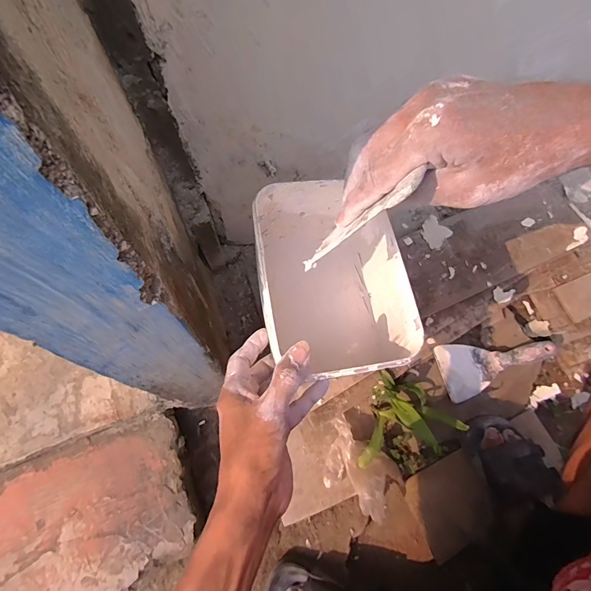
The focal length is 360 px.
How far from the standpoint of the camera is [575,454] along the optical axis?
42.7 cm

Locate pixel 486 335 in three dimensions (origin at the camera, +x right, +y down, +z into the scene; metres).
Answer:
(0.346, 0.073, 0.661)

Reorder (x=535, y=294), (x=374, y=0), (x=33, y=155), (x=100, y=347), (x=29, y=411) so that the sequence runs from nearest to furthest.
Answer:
1. (x=33, y=155)
2. (x=100, y=347)
3. (x=374, y=0)
4. (x=29, y=411)
5. (x=535, y=294)

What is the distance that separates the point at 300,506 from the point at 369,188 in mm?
552

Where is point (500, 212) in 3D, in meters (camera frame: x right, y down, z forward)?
(0.386, -0.156, 0.685)

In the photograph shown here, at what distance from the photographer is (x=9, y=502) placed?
536 millimetres

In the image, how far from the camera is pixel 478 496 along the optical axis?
1.988ft

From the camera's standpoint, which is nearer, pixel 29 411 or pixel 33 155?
pixel 33 155

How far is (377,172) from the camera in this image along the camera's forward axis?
8.40 inches

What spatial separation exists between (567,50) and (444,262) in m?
0.333

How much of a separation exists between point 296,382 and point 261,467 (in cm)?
6.3

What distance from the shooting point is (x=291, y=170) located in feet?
1.788

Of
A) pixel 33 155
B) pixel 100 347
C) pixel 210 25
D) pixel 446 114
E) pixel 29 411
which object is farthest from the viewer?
pixel 29 411

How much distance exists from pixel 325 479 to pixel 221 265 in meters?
0.407

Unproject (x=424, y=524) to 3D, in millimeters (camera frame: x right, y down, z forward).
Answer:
(212, 376, 596)

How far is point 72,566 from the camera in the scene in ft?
1.663

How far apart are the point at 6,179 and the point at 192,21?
285mm

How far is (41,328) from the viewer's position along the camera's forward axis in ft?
0.768

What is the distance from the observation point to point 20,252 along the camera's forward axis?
166 mm

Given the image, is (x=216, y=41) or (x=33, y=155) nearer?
(x=33, y=155)

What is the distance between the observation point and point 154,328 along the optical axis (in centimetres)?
27.9

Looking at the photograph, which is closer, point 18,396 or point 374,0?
point 374,0

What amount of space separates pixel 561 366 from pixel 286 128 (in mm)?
669
